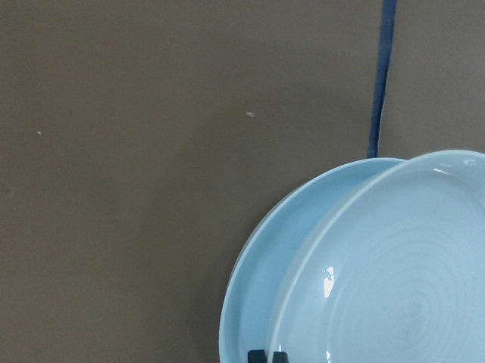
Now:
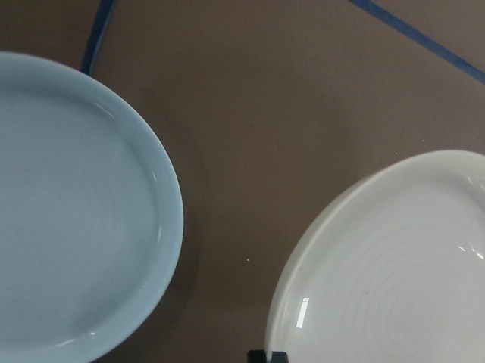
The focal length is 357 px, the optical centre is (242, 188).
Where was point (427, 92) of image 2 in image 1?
out of view
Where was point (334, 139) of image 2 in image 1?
out of view
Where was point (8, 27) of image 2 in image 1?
[312, 127]
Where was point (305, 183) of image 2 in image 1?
out of view
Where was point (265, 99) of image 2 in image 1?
out of view
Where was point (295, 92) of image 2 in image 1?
out of view
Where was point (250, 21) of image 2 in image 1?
out of view
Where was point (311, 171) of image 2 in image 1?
out of view
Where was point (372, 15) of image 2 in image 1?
out of view
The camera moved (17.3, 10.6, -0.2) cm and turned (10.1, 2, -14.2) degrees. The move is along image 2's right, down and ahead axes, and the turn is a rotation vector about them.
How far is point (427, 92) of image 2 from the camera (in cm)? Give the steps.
In image 1: out of view, so can't triangulate
Depth: about 32.1 cm
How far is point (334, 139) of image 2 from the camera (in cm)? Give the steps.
In image 1: out of view, so can't triangulate
Depth: about 29.2 cm
